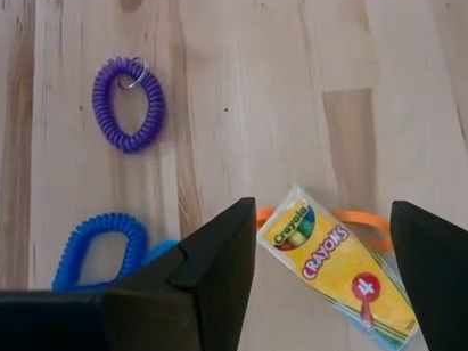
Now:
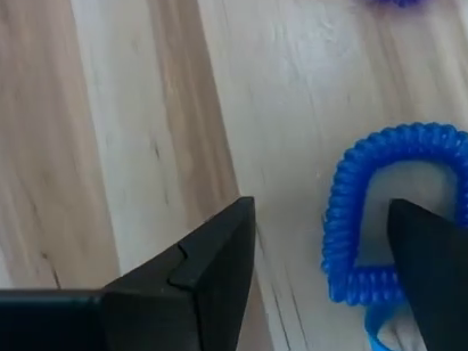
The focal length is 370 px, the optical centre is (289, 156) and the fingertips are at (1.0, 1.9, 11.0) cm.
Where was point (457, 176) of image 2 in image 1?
[127, 243]
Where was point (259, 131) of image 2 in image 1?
[47, 206]
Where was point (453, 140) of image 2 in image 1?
[129, 225]
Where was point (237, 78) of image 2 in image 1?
[43, 176]
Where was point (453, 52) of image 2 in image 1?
[152, 178]
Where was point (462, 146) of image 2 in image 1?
[132, 228]
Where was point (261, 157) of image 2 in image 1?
[45, 219]
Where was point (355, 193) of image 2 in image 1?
[77, 246]
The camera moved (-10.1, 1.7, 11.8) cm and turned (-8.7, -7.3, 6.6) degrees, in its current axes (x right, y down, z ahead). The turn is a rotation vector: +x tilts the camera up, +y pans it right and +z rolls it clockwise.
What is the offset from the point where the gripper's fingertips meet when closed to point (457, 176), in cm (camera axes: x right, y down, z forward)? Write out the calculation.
Same point in image 1: (127, 243)
Lens distortion: small
Corrected for the turn = (127, 243) rotated by (8.7, 7.3, -6.6) degrees = (191, 197)
Disparity in x = 191 - 457 = -266 px
Pixels from centre = 191 - 289 = -98 px
Depth = (focal length × move right - pixels from centre × move ahead) / disparity = (370 × (-10.1) - (-98) × 11.8) / (-266) = (-3737 - (-1156.4)) / (-266) = -2580.6 / (-266) = 9.7 cm
Right of the camera = (x - centre x) × depth / focal length = (457 - 289) × 9.7 / 370 = 4.4 cm
Down from the camera = (y - centre y) × depth / focal length = (176 - 156) × 9.7 / 370 = 0.5 cm
Offset = (right, down, depth) - fingertips = (4.4, 0.5, 9.7) - (1.0, 1.9, 11.0) = (3.4, -1.4, -1.3) cm
Would the fingertips close on that exact spot? maybe
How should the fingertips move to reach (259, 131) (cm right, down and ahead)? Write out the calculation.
Same point in image 1: (47, 206)
Lens distortion: small
Corrected for the turn = (47, 206) rotated by (8.7, 7.3, -6.6) degrees = (116, 171)
Disparity in x = 116 - 259 = -143 px
Pixels from centre = 116 - 289 = -173 px
Depth = (focal length × move right - pixels from centre × move ahead) / disparity = (370 × (-10.1) - (-173) × 11.8) / (-143) = (-3737 - (-2041.4)) / (-143) = -1695.6 / (-143) = 11.9 cm
Right of the camera = (x - centre x) × depth / focal length = (259 - 289) × 11.9 / 370 = -1.0 cm
Down from the camera = (y - centre y) × depth / focal length = (131 - 156) × 11.9 / 370 = -0.8 cm
Offset = (right, down, depth) - fingertips = (-1.0, -0.8, 11.9) - (1.0, 1.9, 11.0) = (-2.0, -2.7, 0.9) cm
Would the fingertips close on that exact spot? no
